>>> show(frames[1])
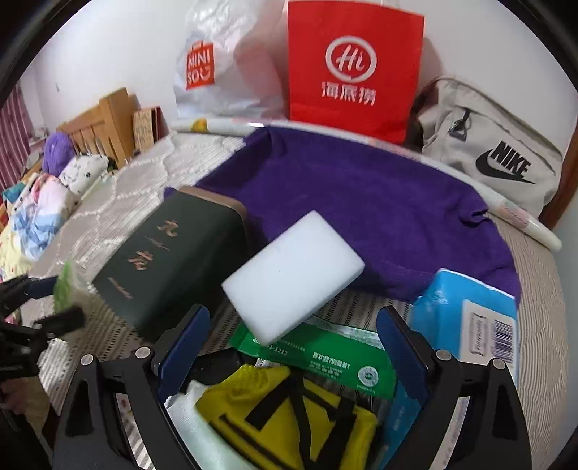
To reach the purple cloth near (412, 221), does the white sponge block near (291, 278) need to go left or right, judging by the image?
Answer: right
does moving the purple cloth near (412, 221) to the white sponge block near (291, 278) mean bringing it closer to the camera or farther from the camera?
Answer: closer
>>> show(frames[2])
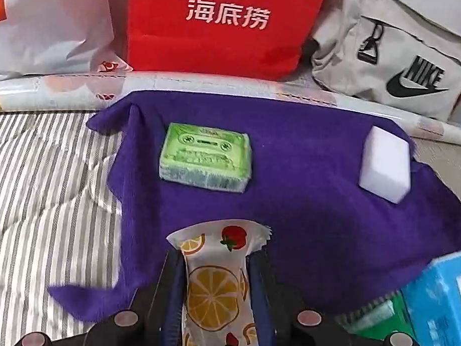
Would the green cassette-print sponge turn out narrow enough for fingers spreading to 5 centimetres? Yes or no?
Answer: no
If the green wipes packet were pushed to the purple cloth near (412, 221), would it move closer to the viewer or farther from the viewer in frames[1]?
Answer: farther
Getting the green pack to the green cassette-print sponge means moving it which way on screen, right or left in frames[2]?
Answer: left
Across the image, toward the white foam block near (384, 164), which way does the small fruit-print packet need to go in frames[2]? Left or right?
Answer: right
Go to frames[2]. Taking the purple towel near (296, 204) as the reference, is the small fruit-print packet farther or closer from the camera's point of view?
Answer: closer
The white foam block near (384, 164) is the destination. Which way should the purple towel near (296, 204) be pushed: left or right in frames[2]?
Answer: right
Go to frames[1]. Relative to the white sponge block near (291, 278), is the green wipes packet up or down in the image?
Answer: down
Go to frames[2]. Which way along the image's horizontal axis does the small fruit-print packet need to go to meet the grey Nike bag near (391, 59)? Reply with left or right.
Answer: right
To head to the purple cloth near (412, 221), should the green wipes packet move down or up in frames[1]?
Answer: up
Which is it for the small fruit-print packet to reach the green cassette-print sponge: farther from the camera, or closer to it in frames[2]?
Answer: farther
